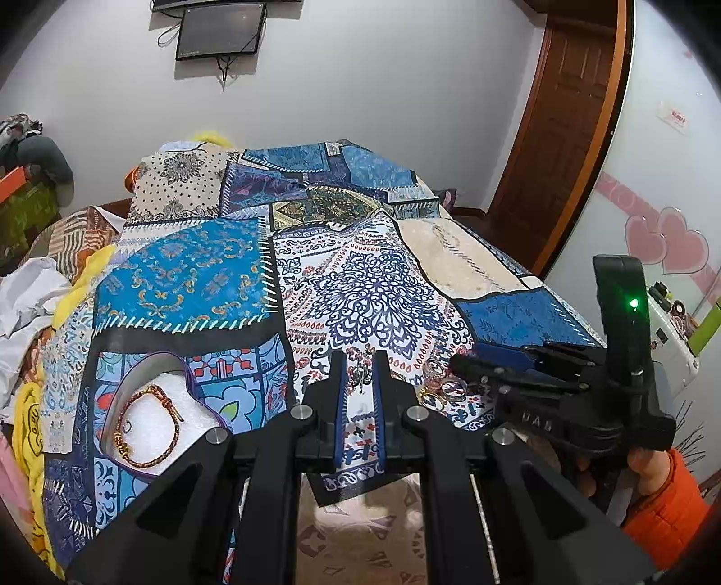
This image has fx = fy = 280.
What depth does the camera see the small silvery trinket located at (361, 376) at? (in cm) approx. 18.7cm
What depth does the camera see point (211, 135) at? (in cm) approx. 110.2cm
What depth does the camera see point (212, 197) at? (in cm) approx. 50.8cm
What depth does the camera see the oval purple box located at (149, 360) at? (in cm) approx. 15.9cm
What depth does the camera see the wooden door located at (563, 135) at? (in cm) approx. 126.7cm
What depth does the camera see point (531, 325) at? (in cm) approx. 27.4cm
